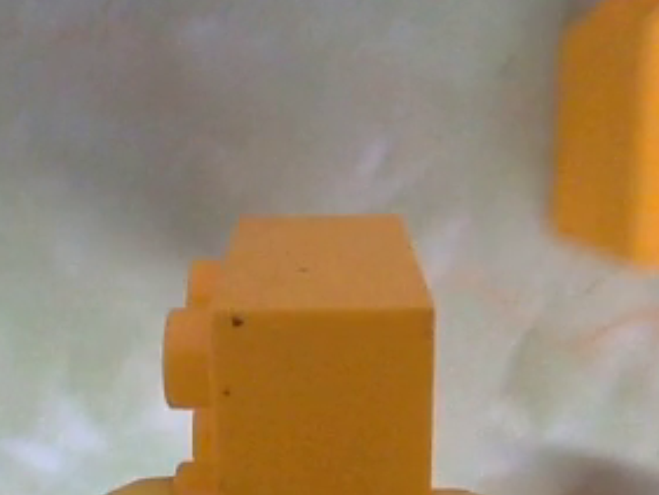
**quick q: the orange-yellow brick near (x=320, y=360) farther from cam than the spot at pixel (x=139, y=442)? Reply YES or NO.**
NO

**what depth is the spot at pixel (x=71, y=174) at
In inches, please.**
~6.0 in

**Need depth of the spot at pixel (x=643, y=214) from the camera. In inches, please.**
~5.4 in

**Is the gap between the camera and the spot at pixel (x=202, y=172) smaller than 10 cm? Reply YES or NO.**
NO

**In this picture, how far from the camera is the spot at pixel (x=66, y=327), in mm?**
~156 mm

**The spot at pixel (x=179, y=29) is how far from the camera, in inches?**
~6.0 in

